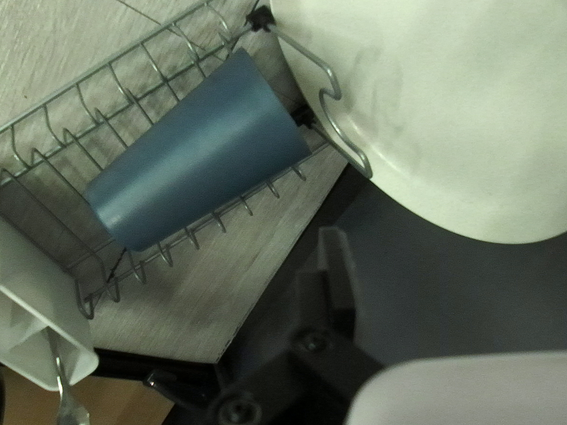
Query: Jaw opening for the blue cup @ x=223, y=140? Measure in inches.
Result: 2.7
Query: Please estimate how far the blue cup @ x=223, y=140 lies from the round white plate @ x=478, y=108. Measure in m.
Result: 0.160
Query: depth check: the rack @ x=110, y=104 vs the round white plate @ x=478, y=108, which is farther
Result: rack
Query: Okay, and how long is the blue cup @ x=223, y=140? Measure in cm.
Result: 14.4
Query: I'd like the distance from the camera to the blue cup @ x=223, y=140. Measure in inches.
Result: 12.3
